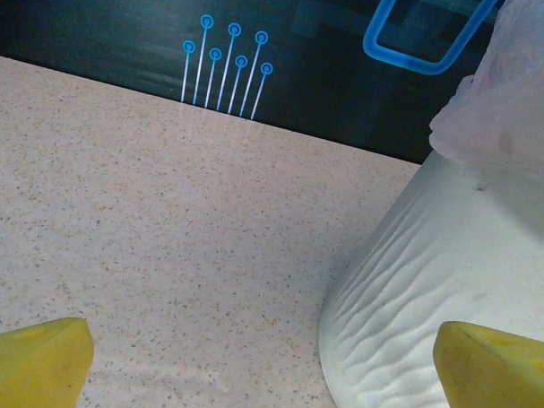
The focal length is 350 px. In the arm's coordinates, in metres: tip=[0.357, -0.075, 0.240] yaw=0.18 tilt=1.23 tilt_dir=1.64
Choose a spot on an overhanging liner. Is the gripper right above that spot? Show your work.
Overhanging liner: pixel (509, 94)
Going straight down, the gripper lands: below the picture
Offset right in the picture ~ 0.091 m
Offset up in the picture ~ 0.093 m
Picture right, in the arm's axes = (cos(yaw), sin(yaw)) = (cos(0.18), sin(0.18)) = (0.984, 0.179)
Picture up, in the arm's axes = (-sin(yaw), cos(yaw)) = (-0.179, 0.984)
Move = offset right * picture right + offset up * picture up = 0.091 * (0.984, 0.179) + 0.093 * (-0.179, 0.984) = (0.073, 0.108) m
Goal = tip + move = (0.357, -0.075) + (0.073, 0.108) = (0.430, 0.033) m
Length of the move = sqrt(0.073**2 + 0.108**2) = 0.130 m
Lined up (within 0.02 m)? 0.130 >= 0.02, so no
